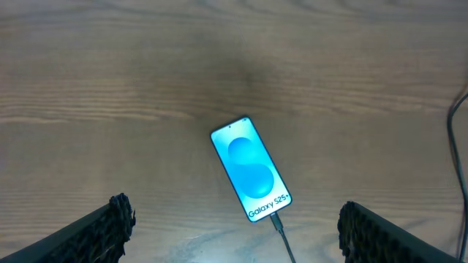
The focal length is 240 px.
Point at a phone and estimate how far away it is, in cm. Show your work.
Pixel: (264, 196)
Edges: (228, 124), (272, 213)
Size in pixels = sqrt((272 - 228)**2 + (213 - 124)**2) = 99 px
Physical size ~ 15.7 cm
Distance = focal length * physical size / size in pixels = 240 * 15.7 / 99 = 38.1 cm
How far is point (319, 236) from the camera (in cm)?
36.1
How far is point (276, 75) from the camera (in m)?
0.436
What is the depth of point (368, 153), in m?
0.398
